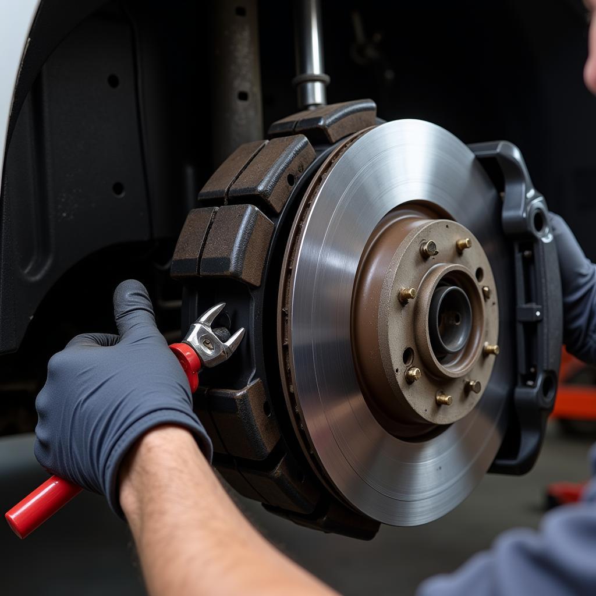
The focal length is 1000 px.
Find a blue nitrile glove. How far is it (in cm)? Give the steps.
Location: (112, 397)
Edge pixels: (70, 479), (152, 308)
Apparent size = sqrt((152 - 70)^2 + (479 - 308)^2) = 190 px
True size ≈ 13.0 cm
Distance from the camera = focal length * true size / apparent size = 1000 * 13.0 / 190 = 68.4 cm
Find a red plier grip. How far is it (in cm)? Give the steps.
Location: (68, 490)
Edge pixels: (13, 531), (197, 355)
Apparent size = sqrt((197 - 13)^2 + (531 - 355)^2) = 255 px
True size ≈ 17.2 cm
Distance from the camera = focal length * true size / apparent size = 1000 * 17.2 / 255 = 67.5 cm
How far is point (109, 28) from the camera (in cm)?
88.9
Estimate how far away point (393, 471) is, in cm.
81.4
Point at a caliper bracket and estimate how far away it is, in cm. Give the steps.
Location: (528, 305)
Edge pixels: (514, 145), (531, 467)
Apparent size = sqrt((531 - 514)^2 + (467 - 145)^2) = 322 px
True size ≈ 30.3 cm
Distance from the camera = focal length * true size / apparent size = 1000 * 30.3 / 322 = 94.1 cm
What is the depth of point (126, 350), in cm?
69.8
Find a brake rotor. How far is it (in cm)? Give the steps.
Location: (373, 364)
Edge pixels: (397, 123), (400, 525)
Apparent size = sqrt((400 - 397)^2 + (525 - 123)^2) = 402 px
True size ≈ 32.3 cm
Distance from the camera = focal length * true size / apparent size = 1000 * 32.3 / 402 = 80.3 cm
